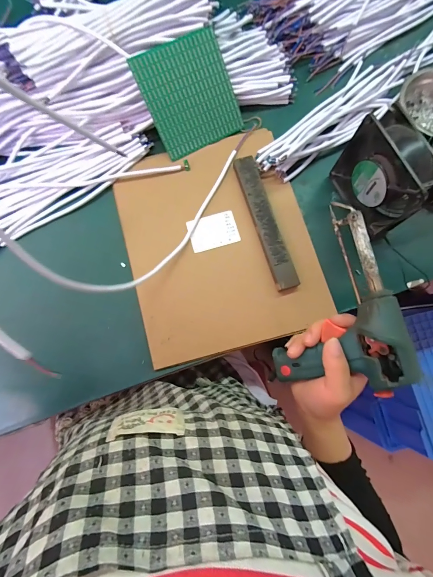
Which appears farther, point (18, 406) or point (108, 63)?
point (18, 406)

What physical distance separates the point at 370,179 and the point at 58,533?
0.44 meters

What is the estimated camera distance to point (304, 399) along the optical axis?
311mm

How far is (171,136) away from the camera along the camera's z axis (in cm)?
41.8

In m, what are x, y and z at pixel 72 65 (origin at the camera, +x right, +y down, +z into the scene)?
(-0.199, -0.308, 0.384)

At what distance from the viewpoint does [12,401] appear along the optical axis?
1.562ft

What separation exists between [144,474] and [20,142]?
479 mm

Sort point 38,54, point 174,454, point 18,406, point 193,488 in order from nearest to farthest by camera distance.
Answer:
point 193,488
point 174,454
point 38,54
point 18,406

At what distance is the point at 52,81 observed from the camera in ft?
1.26

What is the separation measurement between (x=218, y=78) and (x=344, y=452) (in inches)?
20.84

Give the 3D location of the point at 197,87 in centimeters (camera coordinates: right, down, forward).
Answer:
(-2.8, -29.5, 40.8)

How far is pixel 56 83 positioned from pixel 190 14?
21.2 centimetres

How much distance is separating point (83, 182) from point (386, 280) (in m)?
0.48

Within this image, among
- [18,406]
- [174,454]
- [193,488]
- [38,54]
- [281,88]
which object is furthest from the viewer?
[18,406]

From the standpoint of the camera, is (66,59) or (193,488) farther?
(66,59)

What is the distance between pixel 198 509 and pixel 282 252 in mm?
300

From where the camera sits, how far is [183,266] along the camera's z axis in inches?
15.75

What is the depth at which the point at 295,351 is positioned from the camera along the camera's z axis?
0.31m

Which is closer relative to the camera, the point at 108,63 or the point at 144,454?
the point at 144,454

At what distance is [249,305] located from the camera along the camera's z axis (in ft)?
1.30

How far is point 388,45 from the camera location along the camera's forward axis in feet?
1.61

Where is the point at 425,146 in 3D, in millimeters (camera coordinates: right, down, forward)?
(232, -158, 309)

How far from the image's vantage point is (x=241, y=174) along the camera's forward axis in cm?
41.0
